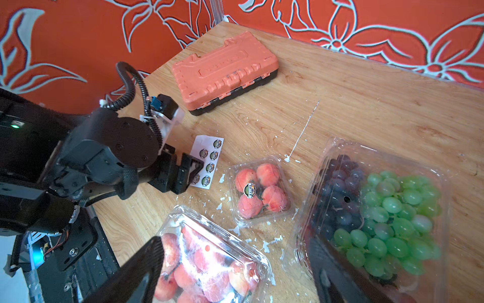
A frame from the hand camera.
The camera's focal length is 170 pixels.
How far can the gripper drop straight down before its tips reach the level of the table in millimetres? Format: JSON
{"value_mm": 216}
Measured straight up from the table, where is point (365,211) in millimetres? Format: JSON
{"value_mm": 62}
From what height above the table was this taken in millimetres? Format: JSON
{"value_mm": 322}
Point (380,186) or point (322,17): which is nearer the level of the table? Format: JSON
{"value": "point (322,17)"}
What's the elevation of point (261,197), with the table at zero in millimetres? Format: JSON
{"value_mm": 34}
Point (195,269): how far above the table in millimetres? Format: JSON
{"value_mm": 60}
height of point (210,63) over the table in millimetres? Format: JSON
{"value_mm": 58}
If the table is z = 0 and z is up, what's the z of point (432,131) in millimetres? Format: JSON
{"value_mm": 0}
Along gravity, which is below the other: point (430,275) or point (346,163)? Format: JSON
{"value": "point (430,275)"}
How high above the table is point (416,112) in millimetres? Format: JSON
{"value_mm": 0}
